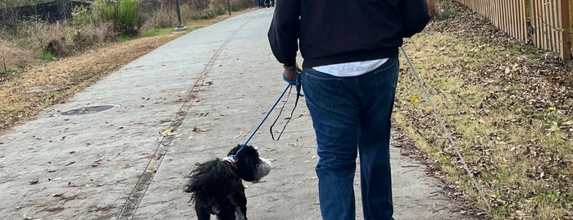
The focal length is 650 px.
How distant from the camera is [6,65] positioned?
55.0ft

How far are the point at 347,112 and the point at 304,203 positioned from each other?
5.46 feet

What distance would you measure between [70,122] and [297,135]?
3755 millimetres

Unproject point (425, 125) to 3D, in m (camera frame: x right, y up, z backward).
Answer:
(1.45, -0.16, -6.79)

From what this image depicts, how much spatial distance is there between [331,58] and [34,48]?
1840 centimetres

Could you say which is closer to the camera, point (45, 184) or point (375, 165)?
point (375, 165)

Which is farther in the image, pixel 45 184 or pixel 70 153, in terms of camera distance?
pixel 70 153

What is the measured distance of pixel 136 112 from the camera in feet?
30.9

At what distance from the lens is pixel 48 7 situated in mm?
28000

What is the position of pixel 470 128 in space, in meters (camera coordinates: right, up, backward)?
(1.77, -0.18, -6.27)

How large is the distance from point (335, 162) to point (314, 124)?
0.76 ft

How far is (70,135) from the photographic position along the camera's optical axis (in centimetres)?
820

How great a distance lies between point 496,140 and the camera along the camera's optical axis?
5773 mm

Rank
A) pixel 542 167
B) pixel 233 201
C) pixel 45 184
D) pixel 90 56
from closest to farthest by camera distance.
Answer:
pixel 233 201 < pixel 542 167 < pixel 45 184 < pixel 90 56

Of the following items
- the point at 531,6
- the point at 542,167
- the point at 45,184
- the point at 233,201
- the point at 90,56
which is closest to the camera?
the point at 233,201

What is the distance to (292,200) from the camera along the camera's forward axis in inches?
193

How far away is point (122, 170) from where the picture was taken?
628 cm

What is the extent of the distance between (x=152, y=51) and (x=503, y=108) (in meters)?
14.5

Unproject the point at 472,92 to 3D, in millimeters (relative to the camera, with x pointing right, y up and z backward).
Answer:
(2249, 213, -7887)

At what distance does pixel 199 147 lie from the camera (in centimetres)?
684

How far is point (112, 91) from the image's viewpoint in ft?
38.9

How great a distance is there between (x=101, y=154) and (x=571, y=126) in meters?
4.70

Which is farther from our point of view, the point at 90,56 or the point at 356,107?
the point at 90,56
